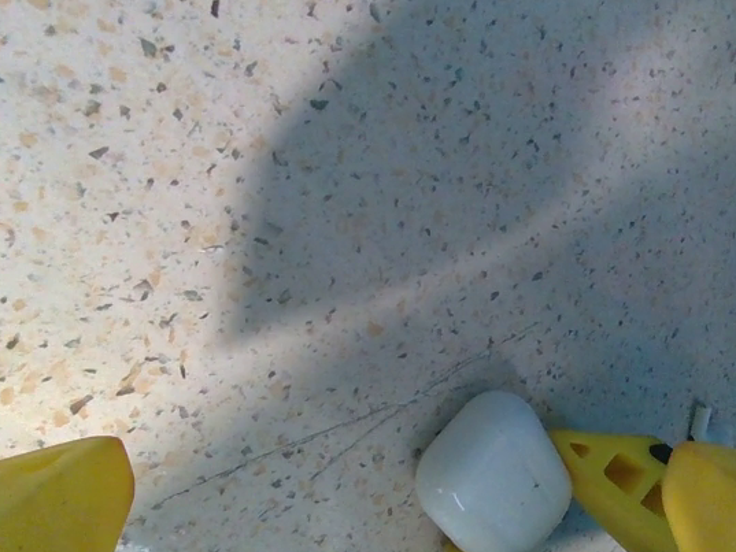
(1) Which one is closer to the lens, pixel (x=465, y=429) or pixel (x=289, y=215), in this image?
Options: pixel (x=465, y=429) | pixel (x=289, y=215)
Solution: pixel (x=289, y=215)
(2) What is the direct line distance between pixel (x=289, y=215) and pixel (x=62, y=26)?
Options: 16cm | 10cm | 6cm | 3cm
Solution: 6cm
(3) Find the distance between pixel (x=465, y=429) and pixel (x=537, y=521).
Options: 4cm | 6cm
Solution: 4cm
